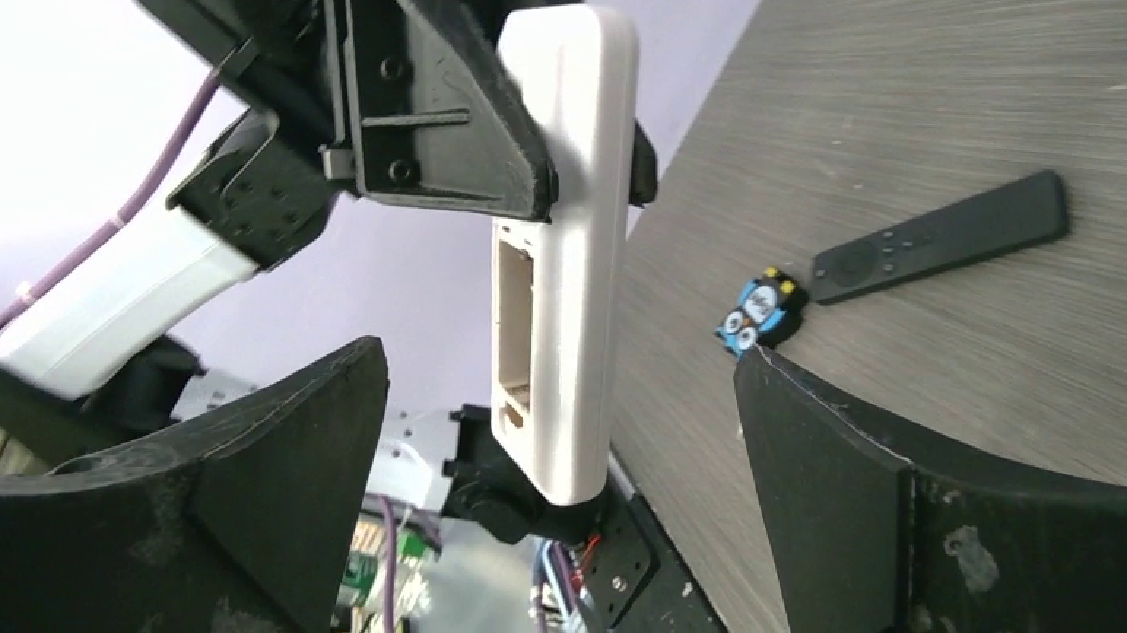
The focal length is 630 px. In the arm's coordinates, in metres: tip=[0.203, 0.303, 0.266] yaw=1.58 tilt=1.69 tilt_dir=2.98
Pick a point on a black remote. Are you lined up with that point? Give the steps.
Black remote: pixel (1013, 218)
Going straight down, the gripper lands at: (1109, 621)
Error right in the picture ≈ 0.074 m (as if seen from straight overhead; perspective puts the point's pixel left of the landing spot)
Error up in the picture ≈ 0.168 m
Picture right, in the arm's axes = (cos(yaw), sin(yaw)) = (cos(1.58), sin(1.58)) = (-0.009, 1.000)
Picture up, in the arm's axes = (-sin(yaw), cos(yaw)) = (-1.000, -0.009)
Move = error right × picture right + error up × picture up = 0.074 × (-0.009, 1.000) + 0.168 × (-1.000, -0.009) = (-0.169, 0.072) m
Target = tip + move = (0.203, 0.303) + (-0.169, 0.072) = (0.034, 0.375) m
Distance to move = √((-0.169)² + 0.072²) = 0.184 m
Lined up (within 0.02 m)? 0.184 ≥ 0.02, so no
